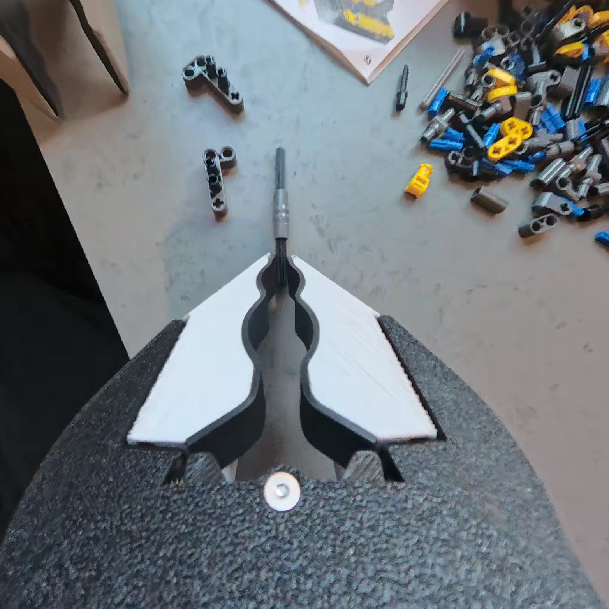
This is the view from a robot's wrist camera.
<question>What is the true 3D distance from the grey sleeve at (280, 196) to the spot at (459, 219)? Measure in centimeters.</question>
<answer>9.3</answer>
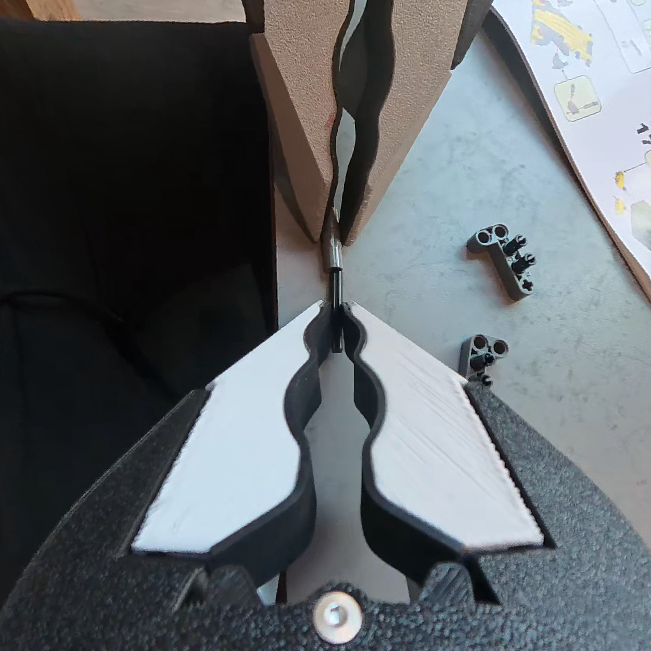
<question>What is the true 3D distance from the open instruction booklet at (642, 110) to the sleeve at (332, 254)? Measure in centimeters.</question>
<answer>17.2</answer>
